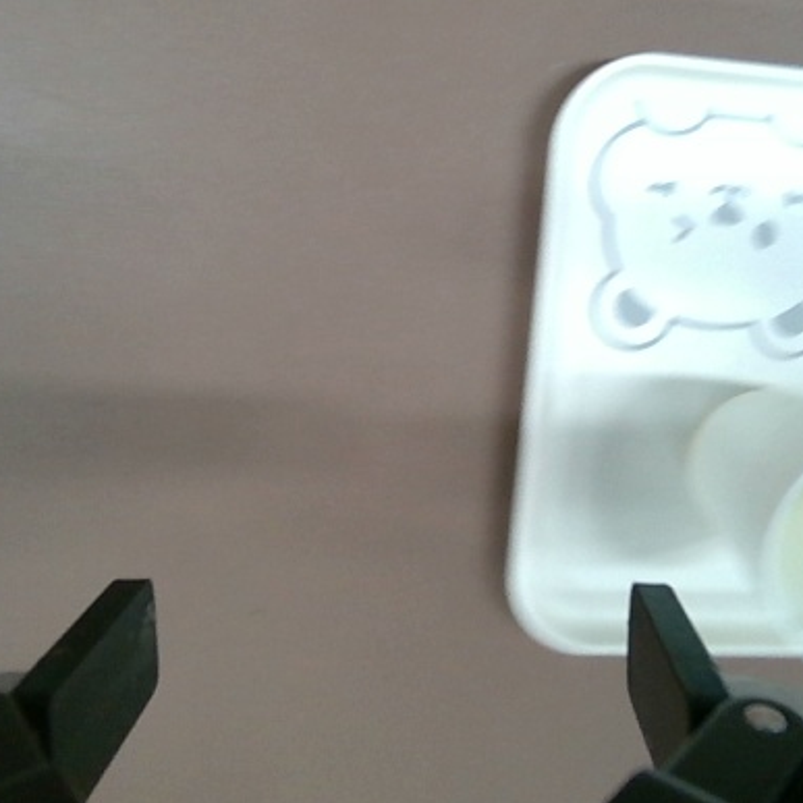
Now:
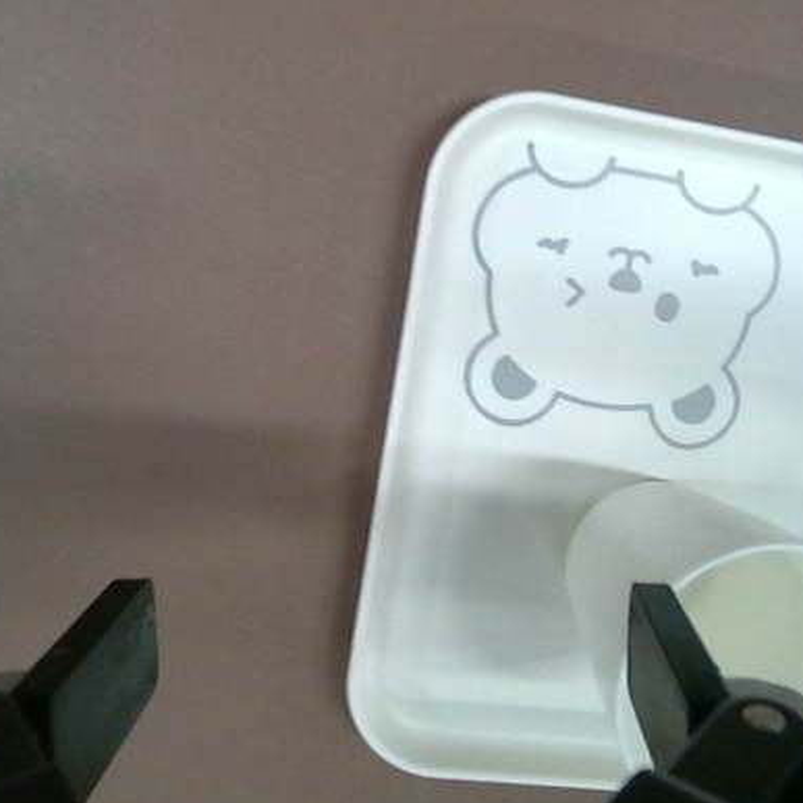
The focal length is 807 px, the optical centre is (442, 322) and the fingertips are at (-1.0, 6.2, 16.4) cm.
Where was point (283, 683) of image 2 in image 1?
[453, 587]
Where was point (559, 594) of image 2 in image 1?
[686, 492]
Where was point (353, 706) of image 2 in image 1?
[515, 602]
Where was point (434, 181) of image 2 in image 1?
[557, 141]
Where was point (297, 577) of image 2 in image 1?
[456, 496]
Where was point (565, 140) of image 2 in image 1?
[668, 93]
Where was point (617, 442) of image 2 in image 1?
[727, 357]
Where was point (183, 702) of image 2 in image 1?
[345, 612]
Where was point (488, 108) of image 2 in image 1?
[602, 73]
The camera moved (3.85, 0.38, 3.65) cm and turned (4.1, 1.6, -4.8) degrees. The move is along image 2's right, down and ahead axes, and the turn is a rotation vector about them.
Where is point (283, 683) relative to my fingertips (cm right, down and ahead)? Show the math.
In image 1: (453, 587)
Lens distortion: small
With the camera's turn undone = (453, 587) rotated by (-4.1, -1.6, 4.8) degrees = (405, 652)
Shift in x = 405 - 283 = 122 px
Pixels from centre = 405 - 442 = -37 px
Depth = (focal length × move right - pixels from centre × move ahead) / shift = (807 × 3.85 - (-37) × 3.65) / 122 = (3106.95 - (-135.05)) / 122 = 3242 / 122 = 26.6 cm
Right of the camera = (x - centre x) × depth / focal length = (283 - 442) × 26.6 / 807 = -5.2 cm
Down from the camera = (y - centre y) × depth / focal length = (683 - 322) × 26.6 / 807 = 11.9 cm
Offset = (right, down, depth) - fingertips = (-5.2, 11.9, 26.6) - (-1.0, 6.2, 16.4) = (-4.2, 5.7, 10.2) cm
Between the fingers? no
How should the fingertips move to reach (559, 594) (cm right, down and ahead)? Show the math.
In image 1: (686, 492)
Lens distortion: small
With the camera's turn undone = (686, 492) rotated by (-4.1, -1.6, 4.8) degrees = (648, 571)
Shift in x = 648 - 559 = 89 px
Pixels from centre = 648 - 442 = 206 px
Depth = (focal length × move right - pixels from centre × move ahead) / shift = (807 × 3.85 - 206 × 3.65) / 89 = (3106.95 - 751.9) / 89 = 2355.05 / 89 = 26.5 cm
Right of the camera = (x - centre x) × depth / focal length = (559 - 442) × 26.5 / 807 = 3.8 cm
Down from the camera = (y - centre y) × depth / focal length = (594 - 322) × 26.5 / 807 = 8.9 cm
Offset = (right, down, depth) - fingertips = (3.8, 8.9, 26.5) - (-1.0, 6.2, 16.4) = (4.8, 2.7, 10.1) cm
Between the fingers? no
